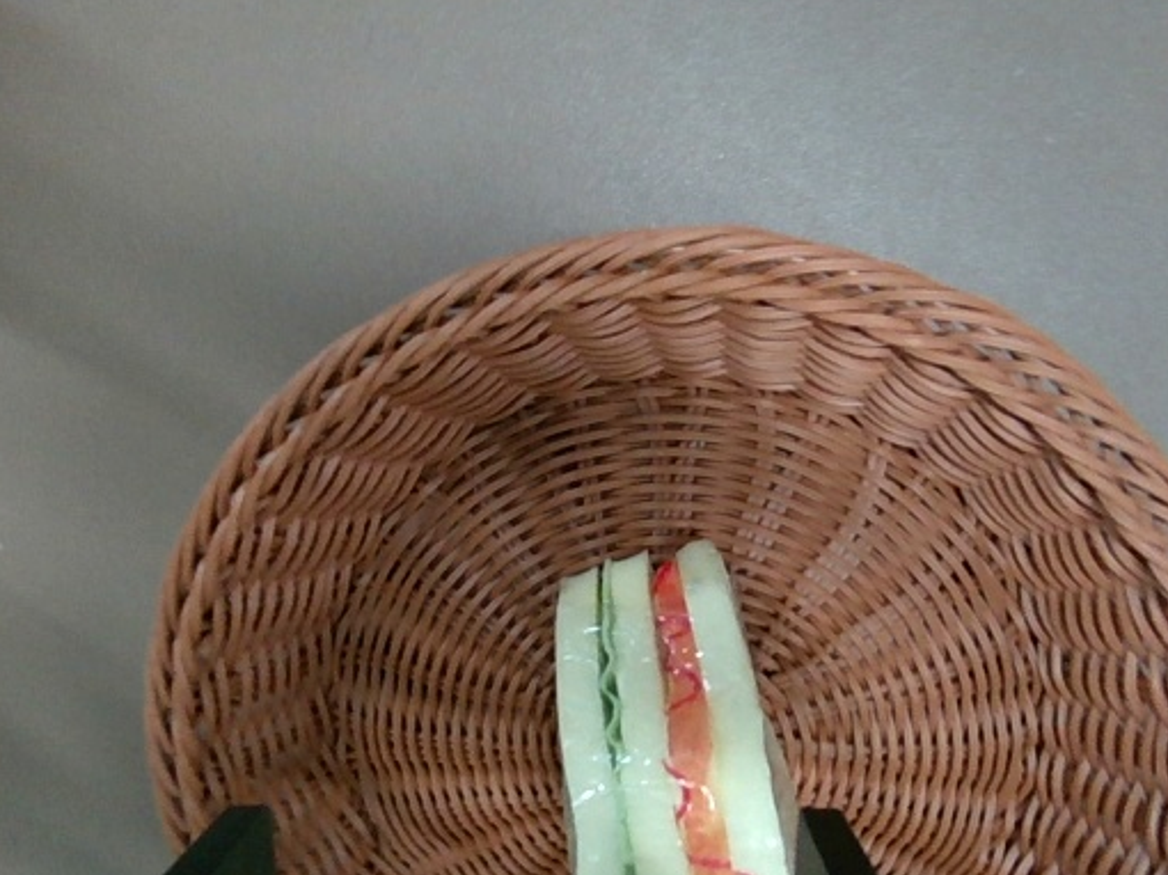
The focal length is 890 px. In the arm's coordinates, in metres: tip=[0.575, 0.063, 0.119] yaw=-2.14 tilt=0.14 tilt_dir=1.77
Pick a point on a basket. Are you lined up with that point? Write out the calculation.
Basket: at (878, 640)
Going straight down, the gripper lands at: (588, 666)
Error right in the image ≈ 0.081 m
Error up in the image ≈ -0.004 m
Image right, in the arm's axes = (cos(yaw), sin(yaw)) = (cos(-2.14), sin(-2.14)) = (-0.539, -0.842)
Image up, in the arm's axes = (-sin(yaw), cos(yaw)) = (0.842, -0.539)
Move = error right * image right + error up * image up = 0.081 * (-0.539, -0.842) + (-0.004) * (0.842, -0.539) = (-0.047, -0.066) m
Target = tip + move = (0.575, 0.063) + (-0.047, -0.066) = (0.528, -0.003) m
Distance to move = sqrt((-0.047)^2 + (-0.066)^2) = 0.081 m
Lined up (within 0.02 m)? 0.081 >= 0.02, so no
